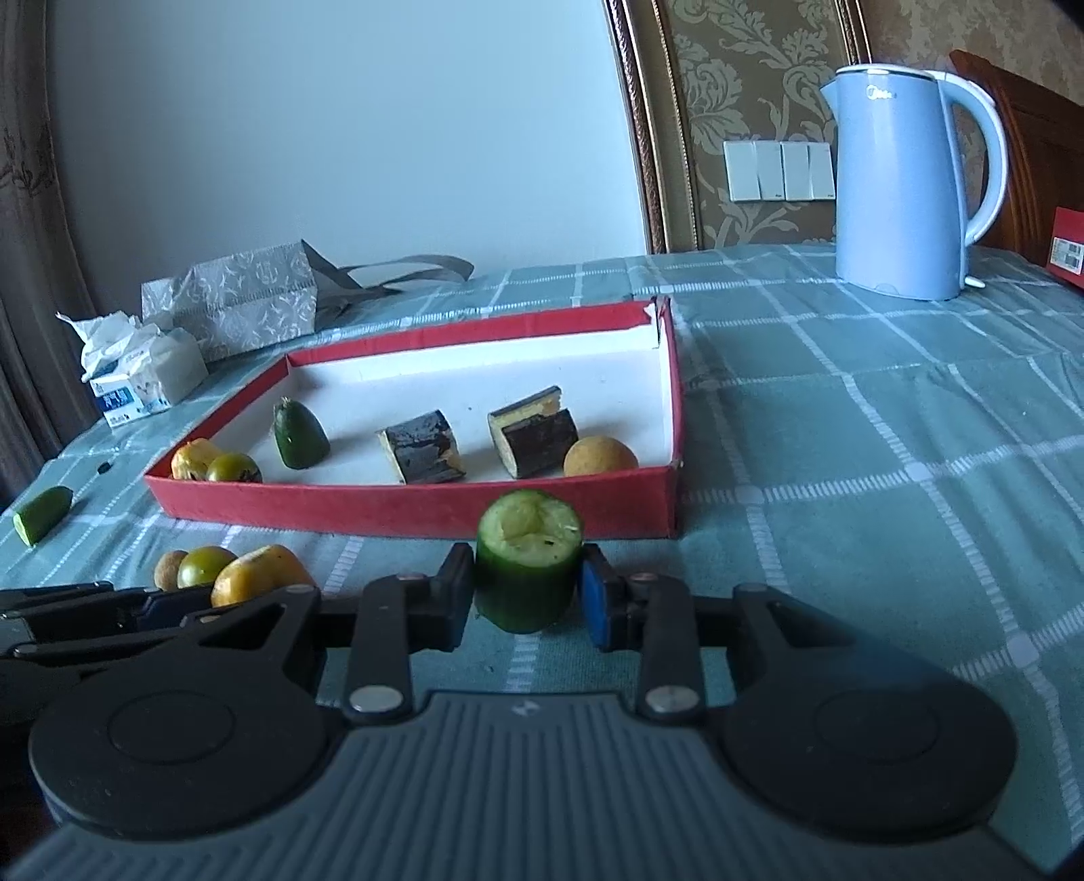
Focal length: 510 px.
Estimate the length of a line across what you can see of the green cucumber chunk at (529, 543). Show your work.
Actual size ≈ 4.1 cm
Opposite edges: (526, 633), (531, 489)
Size in the image = sqrt((531 - 526)^2 + (633 - 489)^2) = 144 px
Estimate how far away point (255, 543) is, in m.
0.24
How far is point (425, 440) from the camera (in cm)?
23.4
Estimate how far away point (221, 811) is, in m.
0.03
